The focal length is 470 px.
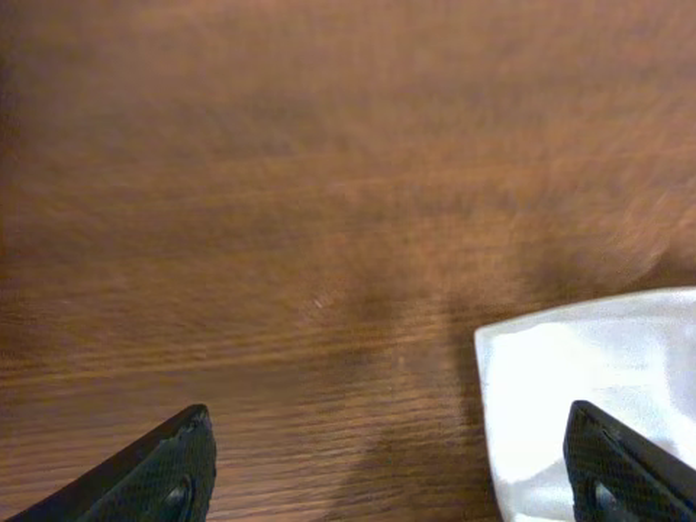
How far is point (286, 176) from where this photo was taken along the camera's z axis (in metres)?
0.160

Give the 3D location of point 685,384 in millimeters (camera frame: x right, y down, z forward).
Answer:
(103, 38, 133)

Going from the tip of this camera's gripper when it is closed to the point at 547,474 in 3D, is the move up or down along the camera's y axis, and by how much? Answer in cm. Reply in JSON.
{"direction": "down", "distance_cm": 3.0}

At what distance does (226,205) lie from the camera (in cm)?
16.1

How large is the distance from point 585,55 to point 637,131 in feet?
0.104

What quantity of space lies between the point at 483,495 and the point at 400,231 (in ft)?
0.277

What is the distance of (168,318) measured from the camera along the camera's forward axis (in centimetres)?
15.7

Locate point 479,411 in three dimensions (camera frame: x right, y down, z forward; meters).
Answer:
(0.040, 0.046, 0.141)

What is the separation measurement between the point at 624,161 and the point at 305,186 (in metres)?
0.106

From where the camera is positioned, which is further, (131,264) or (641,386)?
(131,264)

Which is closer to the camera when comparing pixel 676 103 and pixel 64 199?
pixel 676 103

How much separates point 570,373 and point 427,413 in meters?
0.046

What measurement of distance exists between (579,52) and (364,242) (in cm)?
9.9

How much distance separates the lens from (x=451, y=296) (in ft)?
0.482

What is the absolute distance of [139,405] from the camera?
0.154 meters

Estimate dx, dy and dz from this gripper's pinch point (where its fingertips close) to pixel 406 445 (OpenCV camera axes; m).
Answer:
(0.010, 0.022, 0.047)

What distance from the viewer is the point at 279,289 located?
6.07 inches

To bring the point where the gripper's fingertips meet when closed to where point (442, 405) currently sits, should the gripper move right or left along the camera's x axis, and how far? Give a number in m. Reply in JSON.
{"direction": "right", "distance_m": 0.021}

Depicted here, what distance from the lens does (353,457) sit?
0.469 feet

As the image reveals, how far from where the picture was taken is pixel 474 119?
6.12 inches

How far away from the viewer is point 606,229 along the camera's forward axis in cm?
14.4

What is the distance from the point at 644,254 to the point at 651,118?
4.7cm

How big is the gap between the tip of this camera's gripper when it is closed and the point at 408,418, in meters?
0.051

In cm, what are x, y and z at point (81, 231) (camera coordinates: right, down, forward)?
(-8.8, -1.0, 16.6)
